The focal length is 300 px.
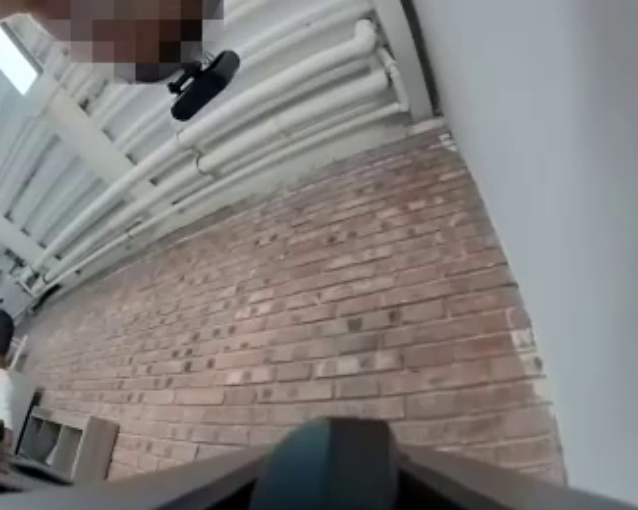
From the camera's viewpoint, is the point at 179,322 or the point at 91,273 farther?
the point at 91,273

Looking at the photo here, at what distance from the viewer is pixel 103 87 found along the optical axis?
5.111ft

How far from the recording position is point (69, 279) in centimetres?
255.6

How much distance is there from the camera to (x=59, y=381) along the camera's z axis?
1.47 metres

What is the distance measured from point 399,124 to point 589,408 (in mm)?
1392

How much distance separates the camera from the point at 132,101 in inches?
64.17

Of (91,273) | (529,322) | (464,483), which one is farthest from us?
(91,273)

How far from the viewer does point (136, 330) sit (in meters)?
1.32

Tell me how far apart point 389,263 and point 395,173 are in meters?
0.47

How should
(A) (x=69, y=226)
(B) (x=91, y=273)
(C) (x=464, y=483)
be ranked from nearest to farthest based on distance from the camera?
(C) (x=464, y=483) → (A) (x=69, y=226) → (B) (x=91, y=273)

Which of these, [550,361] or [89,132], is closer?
[550,361]

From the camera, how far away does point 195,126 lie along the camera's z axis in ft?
4.41

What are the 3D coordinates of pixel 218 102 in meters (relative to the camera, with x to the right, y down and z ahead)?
(-0.566, -0.878, 1.619)

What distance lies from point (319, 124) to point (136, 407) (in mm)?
1404

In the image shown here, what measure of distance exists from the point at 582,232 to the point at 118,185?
2.02 meters

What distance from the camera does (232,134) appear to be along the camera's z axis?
1419 mm

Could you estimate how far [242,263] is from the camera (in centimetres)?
121.9

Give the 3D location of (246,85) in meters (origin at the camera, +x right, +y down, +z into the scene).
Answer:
(-0.393, -0.930, 1.541)

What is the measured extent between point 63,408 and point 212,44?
2.13 m

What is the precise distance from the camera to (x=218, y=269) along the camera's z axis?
1.28 m

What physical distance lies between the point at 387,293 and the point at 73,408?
1706mm

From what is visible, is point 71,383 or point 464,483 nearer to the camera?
point 464,483

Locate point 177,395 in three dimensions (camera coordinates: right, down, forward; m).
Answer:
(-0.500, 0.472, 0.906)
